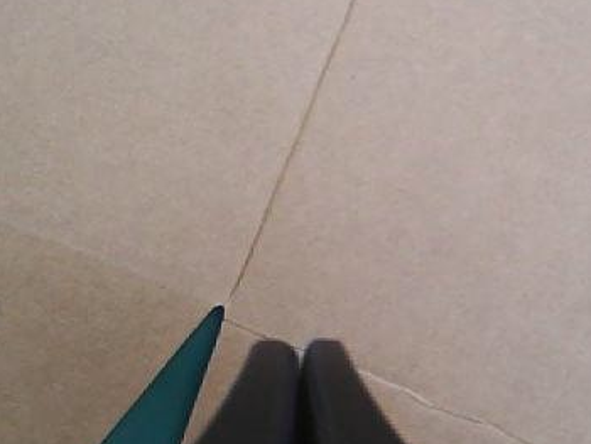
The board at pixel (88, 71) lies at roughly 195 mm from the camera.
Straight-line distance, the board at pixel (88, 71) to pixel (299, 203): 59 mm.
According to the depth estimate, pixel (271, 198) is 197 mm from the camera.
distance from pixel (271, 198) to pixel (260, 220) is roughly 6 mm
